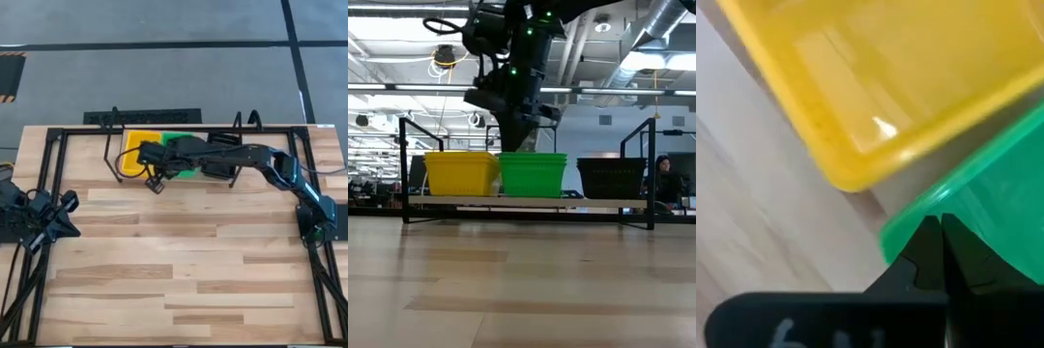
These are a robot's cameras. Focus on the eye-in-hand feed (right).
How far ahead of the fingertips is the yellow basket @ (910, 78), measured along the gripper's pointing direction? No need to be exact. 13 cm
